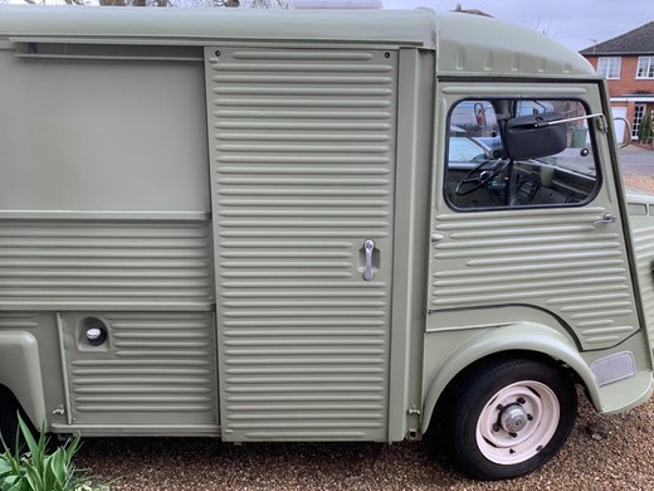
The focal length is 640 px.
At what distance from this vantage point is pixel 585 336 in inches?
136

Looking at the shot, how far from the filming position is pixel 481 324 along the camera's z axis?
10.9 feet

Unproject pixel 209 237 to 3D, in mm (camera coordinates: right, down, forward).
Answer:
(-575, -40, 3132)

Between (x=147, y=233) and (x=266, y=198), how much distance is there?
61cm

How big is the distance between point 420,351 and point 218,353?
1039 millimetres

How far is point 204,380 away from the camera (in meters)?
3.33

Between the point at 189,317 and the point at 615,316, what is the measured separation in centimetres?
229

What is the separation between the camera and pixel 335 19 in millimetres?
2990

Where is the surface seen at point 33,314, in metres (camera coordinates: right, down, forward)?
(-1.47, 0.34, 3.20)

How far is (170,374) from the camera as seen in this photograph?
3323 mm

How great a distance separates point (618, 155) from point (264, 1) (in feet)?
51.2

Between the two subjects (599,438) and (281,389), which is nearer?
(281,389)

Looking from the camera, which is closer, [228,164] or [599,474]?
[228,164]

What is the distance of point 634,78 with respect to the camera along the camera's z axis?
4207 centimetres

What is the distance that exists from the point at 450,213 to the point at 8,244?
2165mm

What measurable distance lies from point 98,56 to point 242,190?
89 cm

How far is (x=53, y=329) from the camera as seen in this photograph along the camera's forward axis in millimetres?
3226

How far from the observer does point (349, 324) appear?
10.6ft

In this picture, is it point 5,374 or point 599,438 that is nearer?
point 5,374

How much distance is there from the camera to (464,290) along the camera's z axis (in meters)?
3.26

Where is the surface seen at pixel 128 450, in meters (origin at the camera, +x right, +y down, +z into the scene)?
(-1.20, 1.23, 3.85)
